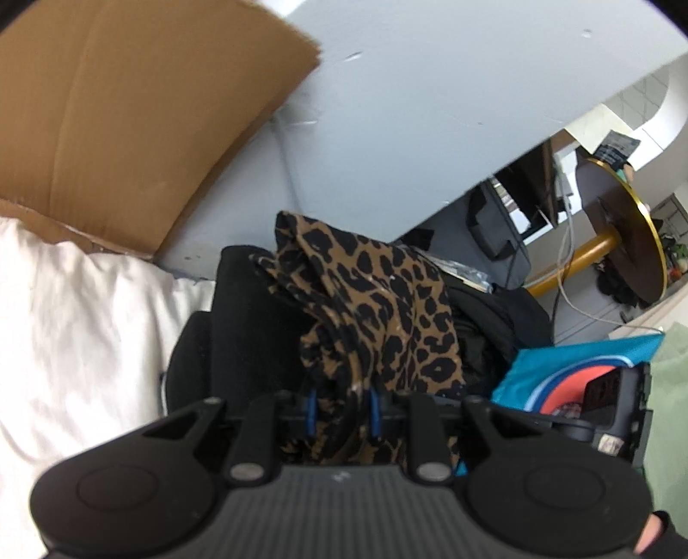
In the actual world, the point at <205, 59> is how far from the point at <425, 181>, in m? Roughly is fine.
Around 0.20 m.
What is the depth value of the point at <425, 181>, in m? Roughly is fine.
The camera is 0.26 m from the point at <425, 181>.
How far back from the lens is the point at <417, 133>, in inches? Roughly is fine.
Estimated at 8 in.
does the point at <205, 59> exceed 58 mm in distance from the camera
yes
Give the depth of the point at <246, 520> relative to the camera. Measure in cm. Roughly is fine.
About 5 cm.
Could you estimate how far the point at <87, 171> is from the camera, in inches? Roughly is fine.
Depth: 6 in.
